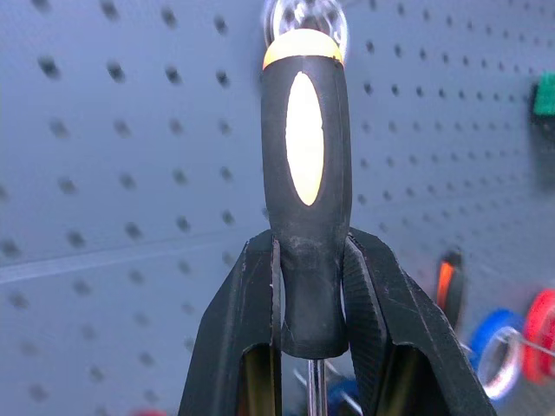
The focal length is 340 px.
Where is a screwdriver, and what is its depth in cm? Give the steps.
Location: (305, 107)
Opposite edges: (270, 223), (349, 220)
Size in pixels = √((349 - 270)² + (223 - 220)²) = 79 px
Physical size ≈ 2.1 cm
Depth = focal length · physical size / size in pixels = 340 · 2.1 / 79 = 9.0 cm
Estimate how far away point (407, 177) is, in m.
0.247
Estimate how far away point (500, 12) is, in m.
0.258
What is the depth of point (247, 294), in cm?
7.0
